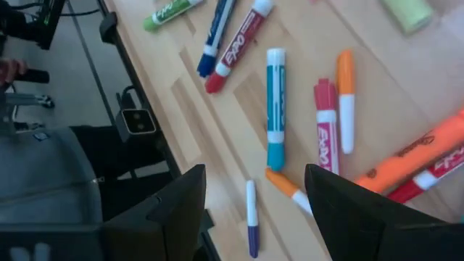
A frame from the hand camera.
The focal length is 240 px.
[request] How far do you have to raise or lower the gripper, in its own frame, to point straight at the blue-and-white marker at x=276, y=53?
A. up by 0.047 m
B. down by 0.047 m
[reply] A. up by 0.047 m
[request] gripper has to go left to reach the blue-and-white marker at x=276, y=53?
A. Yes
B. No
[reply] B. No
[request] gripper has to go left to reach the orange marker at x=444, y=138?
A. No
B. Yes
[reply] A. No
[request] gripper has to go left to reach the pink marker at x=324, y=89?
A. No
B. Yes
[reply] A. No
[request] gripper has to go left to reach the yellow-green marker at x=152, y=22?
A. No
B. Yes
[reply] B. Yes
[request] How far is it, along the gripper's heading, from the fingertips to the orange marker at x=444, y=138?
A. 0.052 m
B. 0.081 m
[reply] A. 0.052 m
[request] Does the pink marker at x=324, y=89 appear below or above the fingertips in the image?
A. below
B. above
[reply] B. above
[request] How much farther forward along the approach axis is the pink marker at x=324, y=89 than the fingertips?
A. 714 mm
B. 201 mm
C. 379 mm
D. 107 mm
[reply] D. 107 mm
